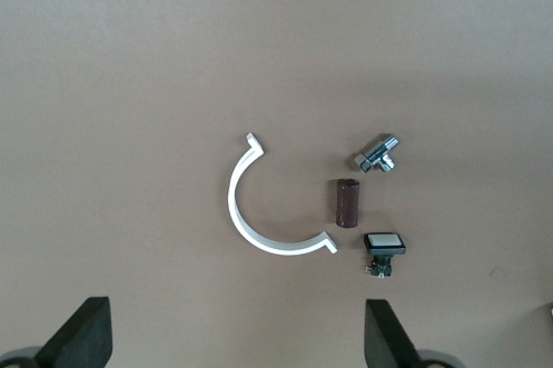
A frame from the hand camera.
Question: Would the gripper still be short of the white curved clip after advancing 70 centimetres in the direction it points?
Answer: nope

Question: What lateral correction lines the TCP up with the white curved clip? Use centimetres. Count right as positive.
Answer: +2.4

